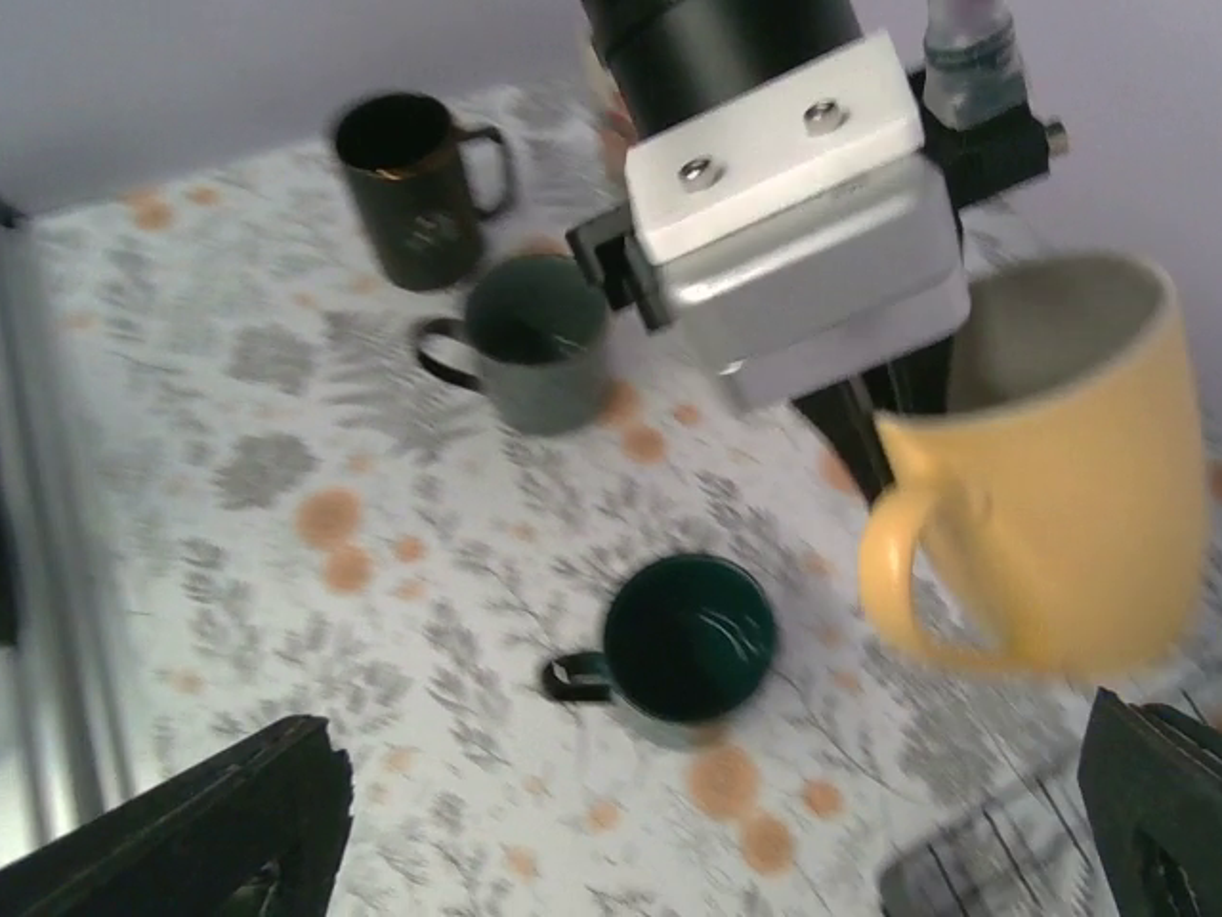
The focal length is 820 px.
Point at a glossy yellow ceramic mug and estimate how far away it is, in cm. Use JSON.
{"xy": [1047, 497], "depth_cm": 18.4}
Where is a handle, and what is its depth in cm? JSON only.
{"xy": [573, 677], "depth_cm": 40.8}
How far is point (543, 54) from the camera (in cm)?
77.6
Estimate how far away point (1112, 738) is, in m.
0.092
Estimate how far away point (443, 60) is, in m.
0.743
